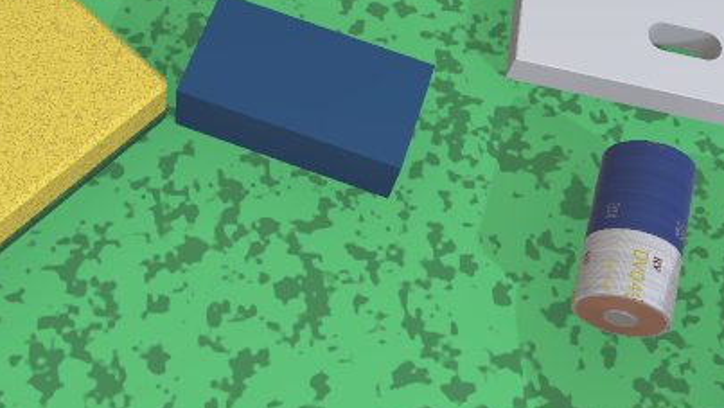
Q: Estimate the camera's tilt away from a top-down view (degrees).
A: 26
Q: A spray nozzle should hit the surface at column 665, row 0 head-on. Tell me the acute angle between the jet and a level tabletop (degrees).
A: 90
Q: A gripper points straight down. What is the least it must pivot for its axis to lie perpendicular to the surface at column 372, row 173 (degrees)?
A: 90
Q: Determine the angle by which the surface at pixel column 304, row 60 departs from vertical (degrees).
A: 90
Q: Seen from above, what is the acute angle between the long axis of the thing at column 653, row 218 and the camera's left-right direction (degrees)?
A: 74
